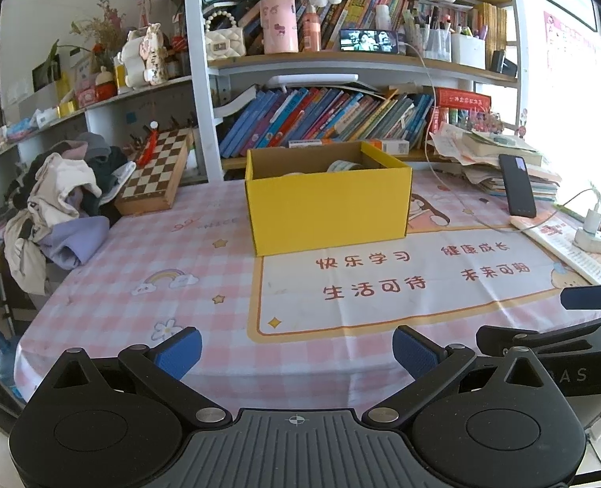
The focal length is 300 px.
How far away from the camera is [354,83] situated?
0.74 m

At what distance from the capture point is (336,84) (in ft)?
2.35

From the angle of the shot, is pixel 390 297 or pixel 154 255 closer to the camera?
pixel 390 297

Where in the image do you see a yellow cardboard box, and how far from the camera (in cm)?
(329, 206), 40.8 cm

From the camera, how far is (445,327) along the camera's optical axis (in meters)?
0.29

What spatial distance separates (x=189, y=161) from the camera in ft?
2.61

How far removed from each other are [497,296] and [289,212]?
307 mm

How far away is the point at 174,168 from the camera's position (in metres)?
0.65

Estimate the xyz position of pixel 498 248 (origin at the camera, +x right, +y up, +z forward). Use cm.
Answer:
(33.5, -0.4, 41.6)

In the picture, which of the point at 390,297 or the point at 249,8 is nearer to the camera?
the point at 390,297

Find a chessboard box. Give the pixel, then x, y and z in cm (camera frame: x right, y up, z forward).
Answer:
(155, 171), at (-35.2, 18.1, 64.4)

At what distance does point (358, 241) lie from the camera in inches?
17.50

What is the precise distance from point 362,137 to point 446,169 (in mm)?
262

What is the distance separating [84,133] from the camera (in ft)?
2.17

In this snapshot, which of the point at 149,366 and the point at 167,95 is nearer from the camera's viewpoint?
the point at 149,366

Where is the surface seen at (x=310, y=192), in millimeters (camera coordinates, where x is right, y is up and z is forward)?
(13, 69, 392)

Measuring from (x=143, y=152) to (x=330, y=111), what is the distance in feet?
1.72

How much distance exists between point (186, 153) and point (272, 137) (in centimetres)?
24.7

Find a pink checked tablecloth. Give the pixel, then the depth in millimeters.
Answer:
[159,262], 435 millimeters

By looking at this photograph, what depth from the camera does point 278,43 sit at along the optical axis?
0.60 meters
